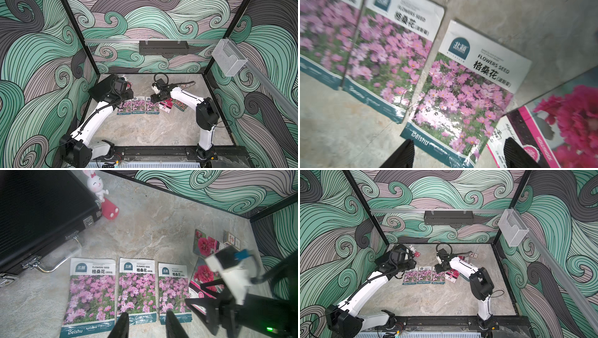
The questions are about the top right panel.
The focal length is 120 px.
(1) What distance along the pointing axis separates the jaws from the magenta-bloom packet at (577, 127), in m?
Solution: 0.043 meters.
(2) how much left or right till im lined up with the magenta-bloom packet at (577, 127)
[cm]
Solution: Should be 14.8 centimeters right.
